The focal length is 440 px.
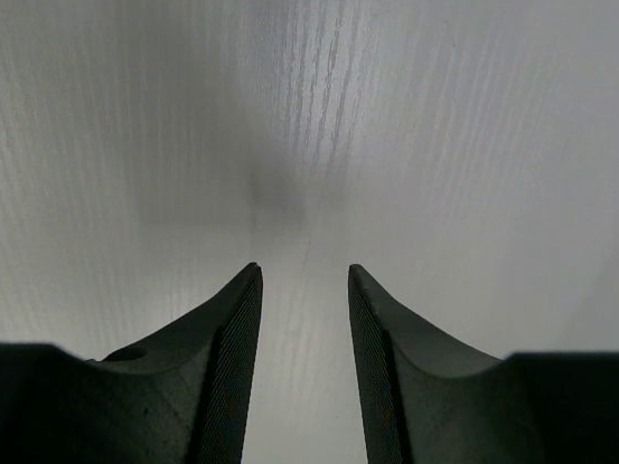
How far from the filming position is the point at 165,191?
0.15 meters

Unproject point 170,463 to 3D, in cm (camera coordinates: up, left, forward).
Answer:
(-3.4, 2.0, 6.4)

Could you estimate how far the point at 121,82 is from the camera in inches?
4.95

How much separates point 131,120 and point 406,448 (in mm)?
116

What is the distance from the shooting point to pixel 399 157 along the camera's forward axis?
0.16 metres

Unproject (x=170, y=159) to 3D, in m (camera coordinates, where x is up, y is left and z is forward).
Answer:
(0.024, 0.045, 0.141)

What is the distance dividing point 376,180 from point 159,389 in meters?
0.13

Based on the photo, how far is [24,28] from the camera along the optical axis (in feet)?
0.37

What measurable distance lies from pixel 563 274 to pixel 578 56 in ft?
0.38

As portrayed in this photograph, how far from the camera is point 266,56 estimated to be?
132 mm

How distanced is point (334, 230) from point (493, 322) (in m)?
0.12

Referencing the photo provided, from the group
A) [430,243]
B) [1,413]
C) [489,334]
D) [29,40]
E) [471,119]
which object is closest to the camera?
[1,413]

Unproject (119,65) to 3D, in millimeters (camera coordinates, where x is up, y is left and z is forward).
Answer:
(48, 54, 123)

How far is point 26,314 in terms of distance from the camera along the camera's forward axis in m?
0.16

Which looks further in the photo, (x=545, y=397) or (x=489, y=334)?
(x=489, y=334)

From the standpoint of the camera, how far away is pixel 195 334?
89 millimetres

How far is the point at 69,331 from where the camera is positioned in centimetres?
16.7

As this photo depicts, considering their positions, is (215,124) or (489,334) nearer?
(215,124)

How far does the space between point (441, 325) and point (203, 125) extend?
0.506 ft

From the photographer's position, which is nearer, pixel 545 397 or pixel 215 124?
pixel 545 397

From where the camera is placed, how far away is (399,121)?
155mm

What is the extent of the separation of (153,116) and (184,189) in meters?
0.03

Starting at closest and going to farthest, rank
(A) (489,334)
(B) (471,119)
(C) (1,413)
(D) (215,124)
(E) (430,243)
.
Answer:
1. (C) (1,413)
2. (D) (215,124)
3. (B) (471,119)
4. (E) (430,243)
5. (A) (489,334)
